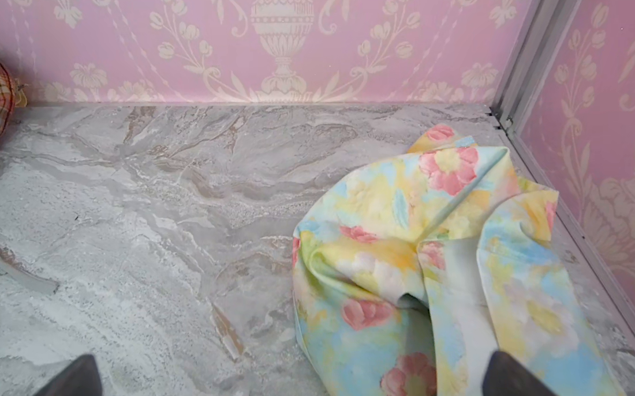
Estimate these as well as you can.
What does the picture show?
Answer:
A crumpled floral fabric in yellow, blue and pink lies on a grey marble-patterned surface beside pink patterned walls.
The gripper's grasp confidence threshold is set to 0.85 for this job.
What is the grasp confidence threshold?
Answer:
0.85
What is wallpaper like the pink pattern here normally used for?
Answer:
Decorating walls
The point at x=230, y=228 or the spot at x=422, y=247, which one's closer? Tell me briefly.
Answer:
It looks like the spot at x=422, y=247 is nearer.
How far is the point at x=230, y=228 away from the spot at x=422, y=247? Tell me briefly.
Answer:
Estimated: 184 millimetres.
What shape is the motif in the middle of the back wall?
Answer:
Like an urn or vase
